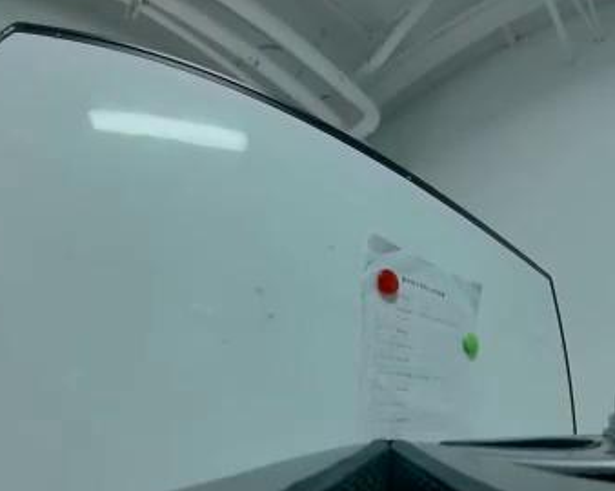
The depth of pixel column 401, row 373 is 249 millimeters.
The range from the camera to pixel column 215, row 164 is 281 millimeters.
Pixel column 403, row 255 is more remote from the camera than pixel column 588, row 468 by 286 millimeters.
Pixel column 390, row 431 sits 214 millimeters from the camera.
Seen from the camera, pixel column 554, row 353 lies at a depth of 418 millimeters.
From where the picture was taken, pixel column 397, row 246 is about 335 millimeters away.
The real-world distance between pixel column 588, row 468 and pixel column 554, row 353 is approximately 602 millimeters.
